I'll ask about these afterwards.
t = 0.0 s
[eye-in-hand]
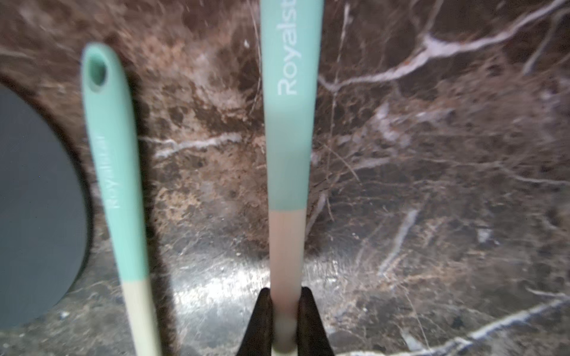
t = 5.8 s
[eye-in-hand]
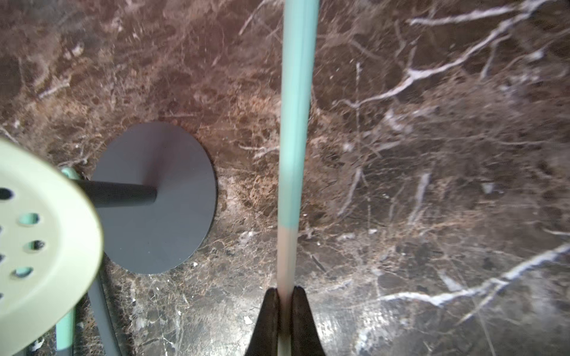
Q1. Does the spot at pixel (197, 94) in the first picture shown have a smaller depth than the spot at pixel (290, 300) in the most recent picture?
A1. no

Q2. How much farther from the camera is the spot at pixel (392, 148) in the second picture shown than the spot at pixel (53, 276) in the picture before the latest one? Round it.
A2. 2 inches

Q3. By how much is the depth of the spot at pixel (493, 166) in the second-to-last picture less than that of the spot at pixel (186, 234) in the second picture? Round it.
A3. 3 inches

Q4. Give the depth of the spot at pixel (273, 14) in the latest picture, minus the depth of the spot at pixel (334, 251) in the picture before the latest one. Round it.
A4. 3 inches

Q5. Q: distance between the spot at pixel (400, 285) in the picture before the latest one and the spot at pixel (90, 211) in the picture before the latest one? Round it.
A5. 7 inches

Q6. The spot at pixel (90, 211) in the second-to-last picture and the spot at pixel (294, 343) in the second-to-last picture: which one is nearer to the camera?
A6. the spot at pixel (294, 343) in the second-to-last picture

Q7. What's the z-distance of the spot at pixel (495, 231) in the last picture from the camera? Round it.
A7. 6 inches

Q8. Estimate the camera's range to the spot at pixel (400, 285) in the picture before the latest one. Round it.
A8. 5 inches

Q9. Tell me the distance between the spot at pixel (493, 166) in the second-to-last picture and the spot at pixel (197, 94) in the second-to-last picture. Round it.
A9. 7 inches

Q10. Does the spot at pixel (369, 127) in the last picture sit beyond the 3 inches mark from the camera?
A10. yes

